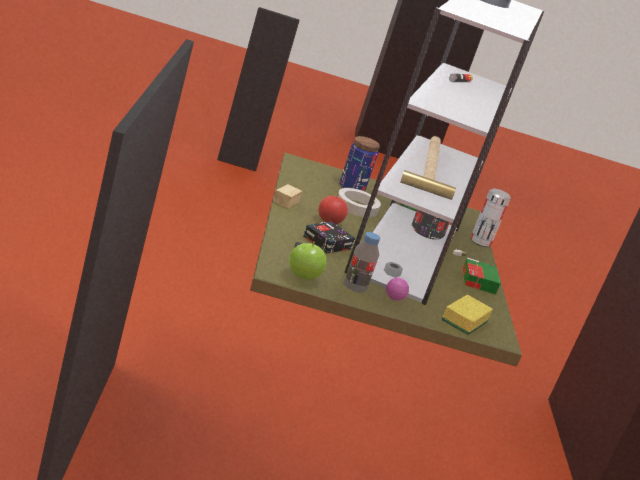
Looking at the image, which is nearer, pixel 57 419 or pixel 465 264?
pixel 57 419

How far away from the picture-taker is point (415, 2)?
4.874 m

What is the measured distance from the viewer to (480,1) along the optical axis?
194.6cm

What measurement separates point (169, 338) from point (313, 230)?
111.1 cm

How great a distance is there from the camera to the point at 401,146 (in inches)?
204.35

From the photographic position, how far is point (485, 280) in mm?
2043

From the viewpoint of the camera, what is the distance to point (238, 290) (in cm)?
337.0

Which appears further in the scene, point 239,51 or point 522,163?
point 239,51

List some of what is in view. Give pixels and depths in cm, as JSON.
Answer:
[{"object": "can", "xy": [490, 217], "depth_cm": 224.5}]

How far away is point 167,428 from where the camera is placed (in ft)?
8.441

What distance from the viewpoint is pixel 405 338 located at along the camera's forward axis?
11.209 feet

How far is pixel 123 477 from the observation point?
2354 millimetres

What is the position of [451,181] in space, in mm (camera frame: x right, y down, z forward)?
(280, -125, 2036)

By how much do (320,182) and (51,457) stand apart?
0.890 metres

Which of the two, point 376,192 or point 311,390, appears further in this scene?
point 311,390

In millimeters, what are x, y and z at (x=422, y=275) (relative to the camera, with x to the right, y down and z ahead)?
(216, 75, 2011)

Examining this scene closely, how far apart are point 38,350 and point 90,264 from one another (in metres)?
1.028

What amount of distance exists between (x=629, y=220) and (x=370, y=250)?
398.2 cm
